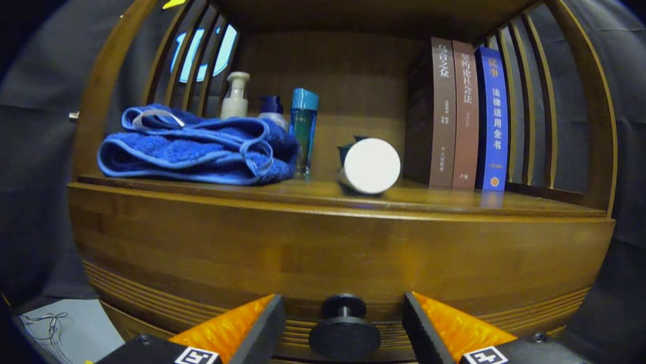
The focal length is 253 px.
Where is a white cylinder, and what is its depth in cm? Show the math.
Location: (371, 167)
Edge pixels: (342, 164), (401, 171)
Size in pixels = sqrt((401 - 342)^2 + (171 - 164)^2) = 59 px
Real size ≈ 4.0 cm
Distance = focal length * real size / size in pixels = 253 * 4.0 / 59 = 17.2 cm
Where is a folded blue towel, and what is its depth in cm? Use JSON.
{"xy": [196, 149], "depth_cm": 16.0}
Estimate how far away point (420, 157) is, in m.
0.373
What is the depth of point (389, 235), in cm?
13.4
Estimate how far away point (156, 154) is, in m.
0.153
